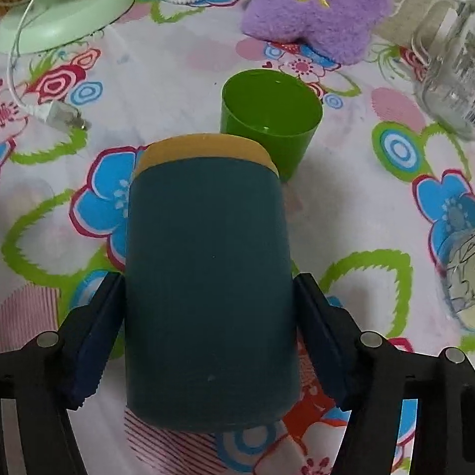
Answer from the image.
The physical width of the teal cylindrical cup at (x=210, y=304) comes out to 5.8 centimeters.
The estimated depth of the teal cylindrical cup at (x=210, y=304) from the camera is 8.9 centimeters.
